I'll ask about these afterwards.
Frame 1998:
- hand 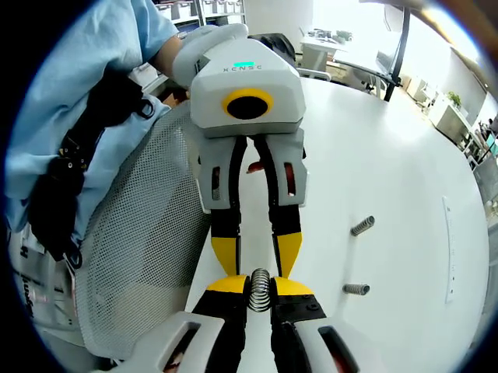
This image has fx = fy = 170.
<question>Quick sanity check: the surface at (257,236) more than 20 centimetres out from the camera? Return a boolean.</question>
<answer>True</answer>
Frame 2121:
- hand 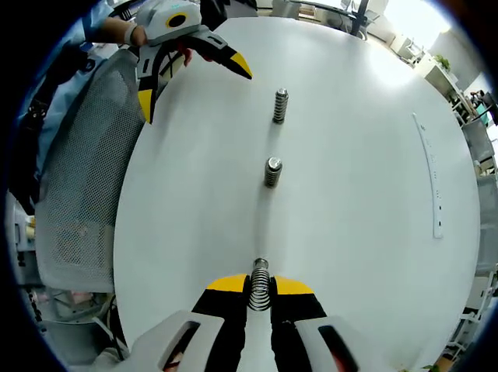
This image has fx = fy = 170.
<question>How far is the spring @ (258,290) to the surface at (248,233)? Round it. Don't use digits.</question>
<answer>Nine centimetres.</answer>
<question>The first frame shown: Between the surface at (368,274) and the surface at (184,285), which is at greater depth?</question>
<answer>The surface at (184,285).</answer>
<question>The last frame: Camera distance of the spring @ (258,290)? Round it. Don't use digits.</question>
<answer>Ten centimetres.</answer>
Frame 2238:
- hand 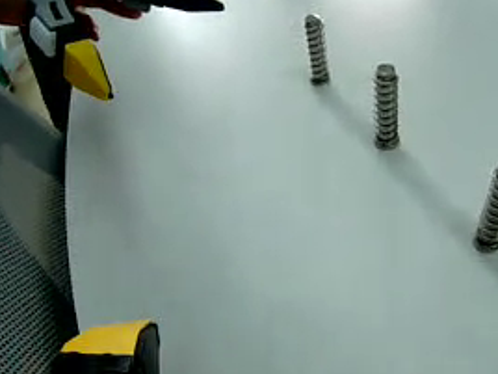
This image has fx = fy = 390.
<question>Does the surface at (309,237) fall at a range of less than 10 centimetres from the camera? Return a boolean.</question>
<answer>False</answer>
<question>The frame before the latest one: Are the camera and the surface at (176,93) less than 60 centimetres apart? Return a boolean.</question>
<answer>True</answer>
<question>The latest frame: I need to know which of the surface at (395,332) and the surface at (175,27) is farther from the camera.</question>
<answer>The surface at (175,27).</answer>
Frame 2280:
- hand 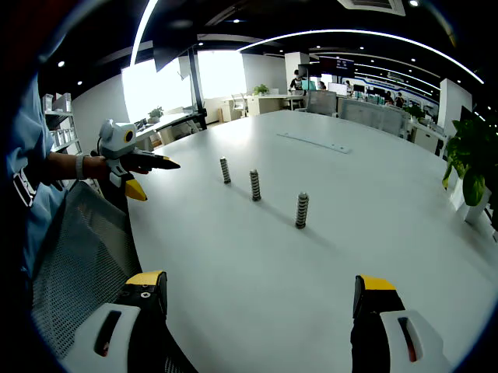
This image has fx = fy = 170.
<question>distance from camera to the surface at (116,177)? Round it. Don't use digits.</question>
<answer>Eighteen centimetres.</answer>
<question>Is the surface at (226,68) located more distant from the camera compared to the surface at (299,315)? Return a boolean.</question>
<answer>True</answer>
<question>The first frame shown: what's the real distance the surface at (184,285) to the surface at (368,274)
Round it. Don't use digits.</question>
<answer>Thirty-two centimetres.</answer>
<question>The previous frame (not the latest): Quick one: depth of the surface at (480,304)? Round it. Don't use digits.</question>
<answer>Seventeen centimetres.</answer>
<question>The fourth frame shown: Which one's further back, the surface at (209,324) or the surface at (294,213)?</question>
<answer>The surface at (294,213).</answer>
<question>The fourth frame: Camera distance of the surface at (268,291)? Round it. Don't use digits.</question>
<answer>Seventeen centimetres.</answer>
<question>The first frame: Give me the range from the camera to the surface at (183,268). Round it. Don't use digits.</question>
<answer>Twenty-six centimetres.</answer>
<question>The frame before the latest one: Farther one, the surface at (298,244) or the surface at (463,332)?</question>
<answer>The surface at (298,244).</answer>
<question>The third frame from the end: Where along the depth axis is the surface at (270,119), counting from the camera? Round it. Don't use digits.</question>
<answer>Twenty-two centimetres.</answer>
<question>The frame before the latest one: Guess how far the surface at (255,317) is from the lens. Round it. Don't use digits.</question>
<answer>Twenty centimetres.</answer>
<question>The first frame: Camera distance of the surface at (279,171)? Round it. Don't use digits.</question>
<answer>Twelve centimetres.</answer>
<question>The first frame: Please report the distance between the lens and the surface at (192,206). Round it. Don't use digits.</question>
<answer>Twenty-nine centimetres.</answer>
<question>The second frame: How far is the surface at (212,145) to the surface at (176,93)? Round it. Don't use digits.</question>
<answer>Sixteen centimetres.</answer>
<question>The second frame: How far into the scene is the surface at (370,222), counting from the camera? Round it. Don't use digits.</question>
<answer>Eighteen centimetres.</answer>
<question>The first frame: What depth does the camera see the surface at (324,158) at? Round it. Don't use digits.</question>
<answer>Thirty-one centimetres.</answer>
